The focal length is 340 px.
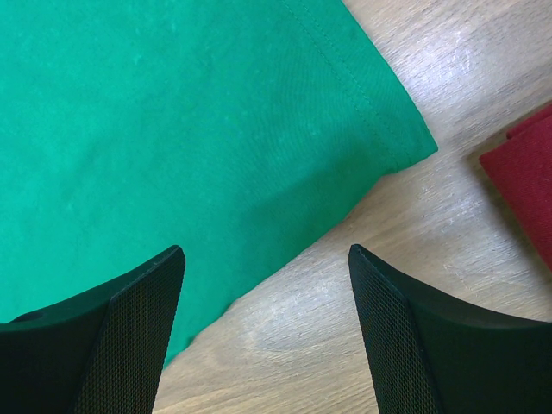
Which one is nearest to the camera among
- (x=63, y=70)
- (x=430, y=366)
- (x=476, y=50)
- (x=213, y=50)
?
(x=430, y=366)

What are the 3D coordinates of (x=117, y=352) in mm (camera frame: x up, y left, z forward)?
(-38, 42, 89)

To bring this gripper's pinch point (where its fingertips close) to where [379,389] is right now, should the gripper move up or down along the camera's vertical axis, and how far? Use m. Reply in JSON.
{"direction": "down", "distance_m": 0.038}

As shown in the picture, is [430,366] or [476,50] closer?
[430,366]

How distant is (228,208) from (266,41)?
0.292ft

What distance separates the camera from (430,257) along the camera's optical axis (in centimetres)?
16.6

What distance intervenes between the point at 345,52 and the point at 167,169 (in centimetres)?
11.6

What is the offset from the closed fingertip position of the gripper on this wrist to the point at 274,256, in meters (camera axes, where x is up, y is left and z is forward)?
(-0.007, -0.004, 0.041)

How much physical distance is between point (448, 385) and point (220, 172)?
0.495ft

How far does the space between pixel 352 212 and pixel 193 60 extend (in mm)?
116

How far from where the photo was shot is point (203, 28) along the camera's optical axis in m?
0.174

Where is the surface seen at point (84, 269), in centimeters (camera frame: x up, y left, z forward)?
(-4.3, 13.6, 23.5)

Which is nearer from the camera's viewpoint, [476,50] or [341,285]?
[476,50]

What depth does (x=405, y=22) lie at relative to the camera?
14.8cm

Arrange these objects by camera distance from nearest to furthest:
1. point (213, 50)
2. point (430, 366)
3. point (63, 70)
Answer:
point (430, 366) → point (213, 50) → point (63, 70)

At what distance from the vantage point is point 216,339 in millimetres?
216

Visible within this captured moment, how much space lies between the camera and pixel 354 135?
16.4cm

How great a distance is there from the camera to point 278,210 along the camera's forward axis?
0.603ft

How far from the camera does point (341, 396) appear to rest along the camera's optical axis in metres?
0.198

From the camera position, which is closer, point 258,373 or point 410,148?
point 410,148

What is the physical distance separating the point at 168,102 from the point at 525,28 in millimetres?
171

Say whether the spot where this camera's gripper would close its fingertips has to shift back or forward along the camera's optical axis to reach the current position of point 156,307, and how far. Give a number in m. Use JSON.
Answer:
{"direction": "back", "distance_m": 0.033}

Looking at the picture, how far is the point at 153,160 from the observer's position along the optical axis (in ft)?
0.657

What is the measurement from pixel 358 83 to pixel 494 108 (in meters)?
0.060

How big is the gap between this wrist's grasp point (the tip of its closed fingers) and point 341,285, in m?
0.057

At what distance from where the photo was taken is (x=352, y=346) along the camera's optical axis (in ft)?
0.621

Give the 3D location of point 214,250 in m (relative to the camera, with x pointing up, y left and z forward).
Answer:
(-0.025, 0.038, 0.201)
